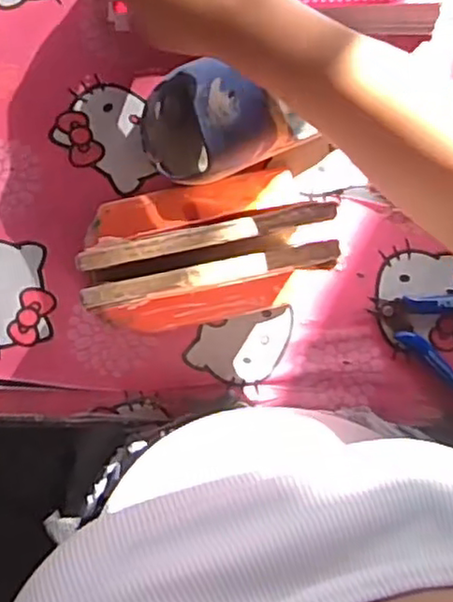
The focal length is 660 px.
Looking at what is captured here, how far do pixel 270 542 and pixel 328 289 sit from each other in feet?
0.935

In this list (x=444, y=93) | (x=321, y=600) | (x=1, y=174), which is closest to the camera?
(x=321, y=600)

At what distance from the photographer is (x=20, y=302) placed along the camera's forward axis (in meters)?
0.482

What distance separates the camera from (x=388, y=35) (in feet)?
1.651

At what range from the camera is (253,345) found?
508mm

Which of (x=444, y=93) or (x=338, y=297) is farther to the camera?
(x=338, y=297)

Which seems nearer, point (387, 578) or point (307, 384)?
point (387, 578)

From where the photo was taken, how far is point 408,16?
492 mm

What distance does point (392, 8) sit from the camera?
1.600 feet

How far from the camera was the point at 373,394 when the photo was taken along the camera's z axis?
52.1 centimetres

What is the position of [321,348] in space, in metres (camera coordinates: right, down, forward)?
(0.072, 0.035, 0.514)

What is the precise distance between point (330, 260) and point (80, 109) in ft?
0.730

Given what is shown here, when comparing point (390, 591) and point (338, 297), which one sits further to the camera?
point (338, 297)

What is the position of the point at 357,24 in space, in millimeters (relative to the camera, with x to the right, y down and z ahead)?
(102, -215, 497)

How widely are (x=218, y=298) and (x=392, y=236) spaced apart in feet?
0.472

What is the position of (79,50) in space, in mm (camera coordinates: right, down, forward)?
(-111, -190, 475)

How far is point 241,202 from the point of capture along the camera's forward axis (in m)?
0.486

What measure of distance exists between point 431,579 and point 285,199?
0.305m

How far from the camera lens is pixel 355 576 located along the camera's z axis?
24.7 centimetres

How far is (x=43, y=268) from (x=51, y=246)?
18mm

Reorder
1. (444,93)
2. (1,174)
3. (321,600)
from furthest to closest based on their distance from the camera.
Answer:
1. (1,174)
2. (444,93)
3. (321,600)

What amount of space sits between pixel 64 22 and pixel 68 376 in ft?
0.872

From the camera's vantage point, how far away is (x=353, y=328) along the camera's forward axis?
51.4cm
